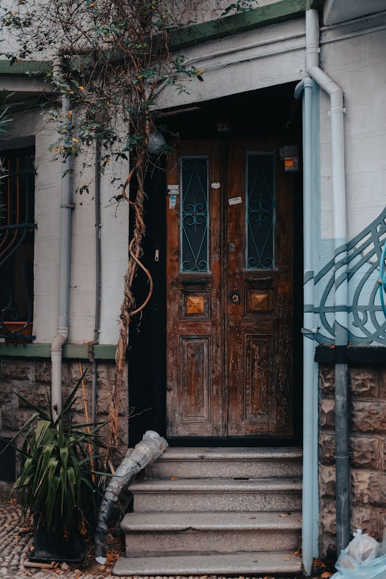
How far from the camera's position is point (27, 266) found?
571cm

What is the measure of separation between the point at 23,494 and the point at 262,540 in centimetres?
179

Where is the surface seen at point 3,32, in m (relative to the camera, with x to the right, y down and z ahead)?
(-1.88, -2.55, 5.59)

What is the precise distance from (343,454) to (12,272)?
3743 mm

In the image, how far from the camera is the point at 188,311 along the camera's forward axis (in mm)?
5184

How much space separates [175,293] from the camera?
205 inches

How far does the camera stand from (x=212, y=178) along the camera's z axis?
5195 mm

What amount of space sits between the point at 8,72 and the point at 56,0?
33.8 inches

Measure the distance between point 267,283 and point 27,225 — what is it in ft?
7.92

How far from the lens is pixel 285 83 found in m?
4.44

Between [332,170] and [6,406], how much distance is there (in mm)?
3801

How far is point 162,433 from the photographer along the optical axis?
512cm

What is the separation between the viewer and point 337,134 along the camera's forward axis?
159 inches

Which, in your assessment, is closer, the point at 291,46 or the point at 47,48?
the point at 291,46

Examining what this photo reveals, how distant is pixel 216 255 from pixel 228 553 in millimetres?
2468

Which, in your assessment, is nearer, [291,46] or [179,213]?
[291,46]

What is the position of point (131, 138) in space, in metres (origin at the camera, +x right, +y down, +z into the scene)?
(-0.48, -1.19, 4.45)

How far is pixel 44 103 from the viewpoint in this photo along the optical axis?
5.16 m

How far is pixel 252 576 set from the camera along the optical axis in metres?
3.92

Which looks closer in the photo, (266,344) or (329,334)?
(329,334)

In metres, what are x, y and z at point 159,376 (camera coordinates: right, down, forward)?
(-0.30, 0.79, 5.15)
